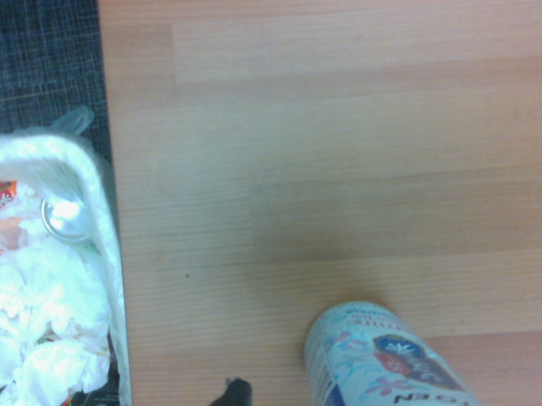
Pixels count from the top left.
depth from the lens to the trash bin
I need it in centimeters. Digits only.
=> 35.5
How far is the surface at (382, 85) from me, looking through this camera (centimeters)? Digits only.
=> 27.1
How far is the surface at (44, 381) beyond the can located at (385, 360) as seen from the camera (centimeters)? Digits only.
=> 24.9
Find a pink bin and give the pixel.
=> Can't see any pink bin.
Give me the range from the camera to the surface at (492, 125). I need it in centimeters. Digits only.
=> 27.1
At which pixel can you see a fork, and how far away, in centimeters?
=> No fork in this image.
